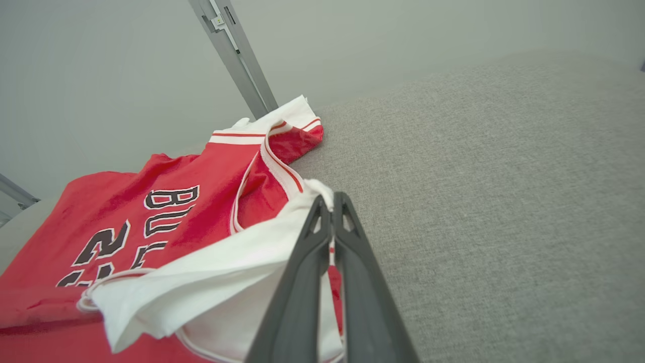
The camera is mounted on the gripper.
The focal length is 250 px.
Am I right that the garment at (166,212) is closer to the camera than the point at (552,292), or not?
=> no
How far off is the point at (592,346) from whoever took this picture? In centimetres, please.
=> 10.4 centimetres
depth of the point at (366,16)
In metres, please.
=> 0.520 metres
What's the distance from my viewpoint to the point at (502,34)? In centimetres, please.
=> 53.9 centimetres
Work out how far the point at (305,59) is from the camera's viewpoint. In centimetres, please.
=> 57.8 centimetres
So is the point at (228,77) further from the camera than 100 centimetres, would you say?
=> no
